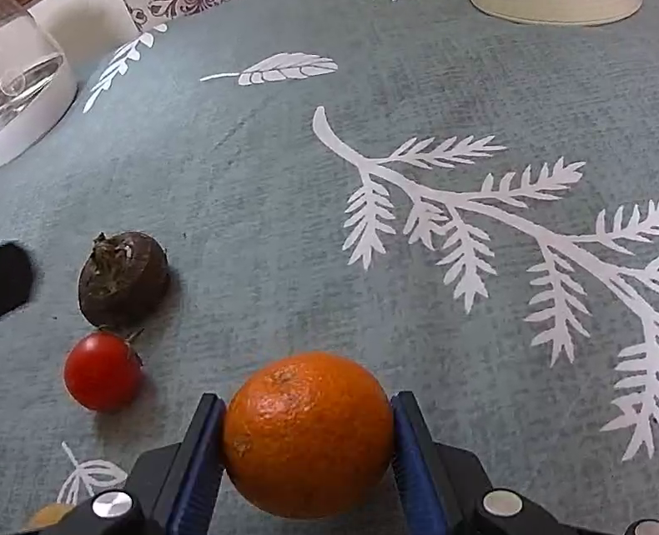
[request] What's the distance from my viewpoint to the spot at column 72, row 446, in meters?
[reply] 0.163 meters or so.
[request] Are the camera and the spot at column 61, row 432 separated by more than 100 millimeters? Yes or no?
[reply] Yes
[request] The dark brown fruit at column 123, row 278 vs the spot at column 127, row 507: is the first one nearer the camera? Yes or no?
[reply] No
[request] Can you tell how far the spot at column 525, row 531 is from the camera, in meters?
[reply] Estimated at 0.069 meters.
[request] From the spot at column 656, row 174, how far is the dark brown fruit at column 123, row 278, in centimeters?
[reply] 21.1 centimeters
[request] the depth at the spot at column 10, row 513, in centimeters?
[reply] Its depth is about 14.8 centimeters.
